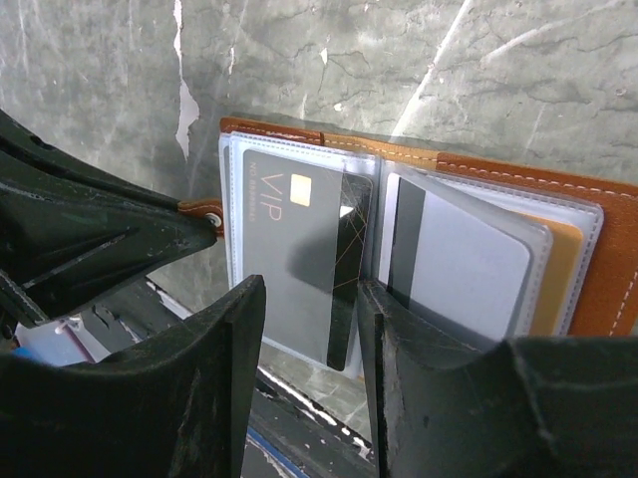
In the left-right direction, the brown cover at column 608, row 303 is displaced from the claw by 7.6 cm right.
